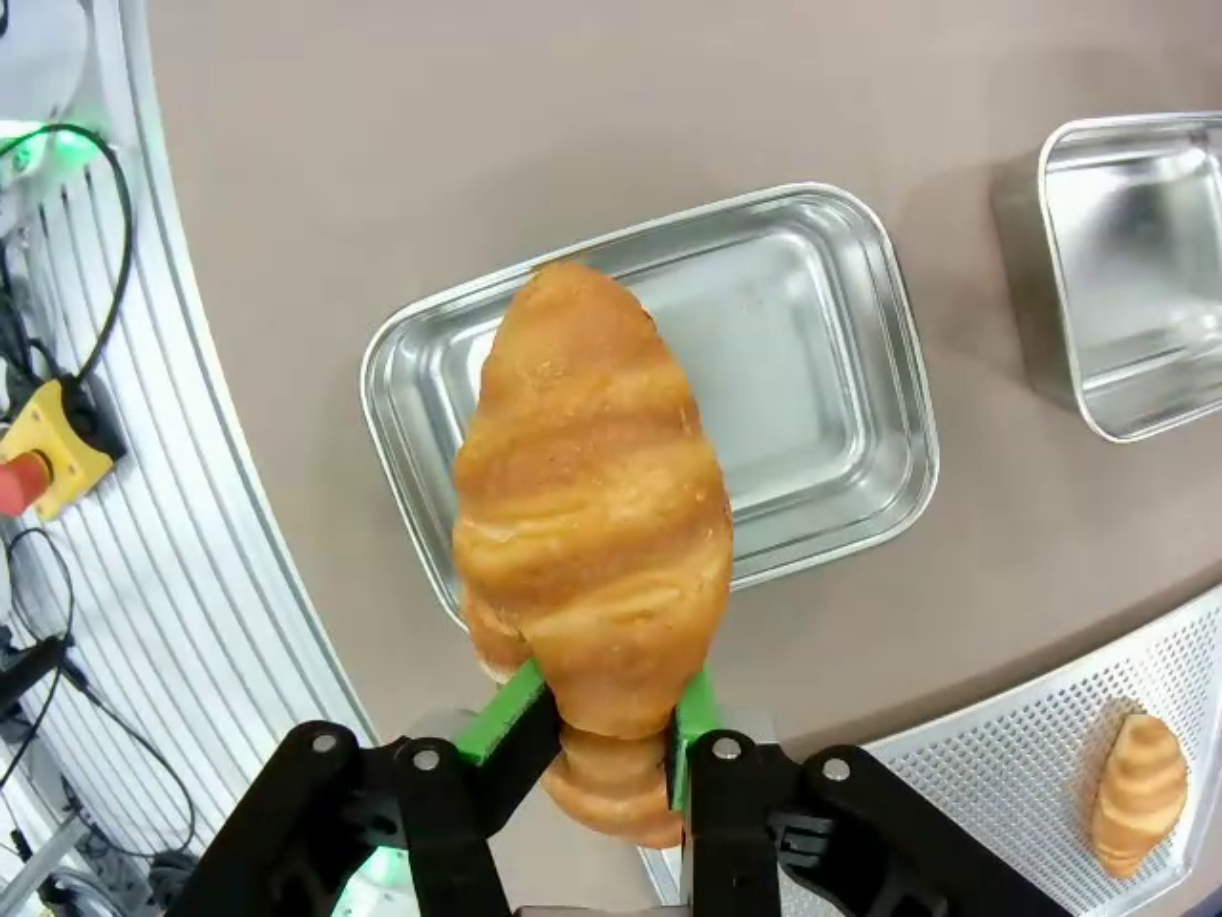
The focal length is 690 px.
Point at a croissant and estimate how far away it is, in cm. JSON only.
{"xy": [592, 530], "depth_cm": 11.3}
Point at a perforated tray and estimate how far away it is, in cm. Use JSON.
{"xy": [1012, 765], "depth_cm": 32.4}
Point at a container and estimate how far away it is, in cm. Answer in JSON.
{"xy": [770, 287], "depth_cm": 26.1}
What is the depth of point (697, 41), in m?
0.241
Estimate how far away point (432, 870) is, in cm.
7.8
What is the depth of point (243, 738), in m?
0.496
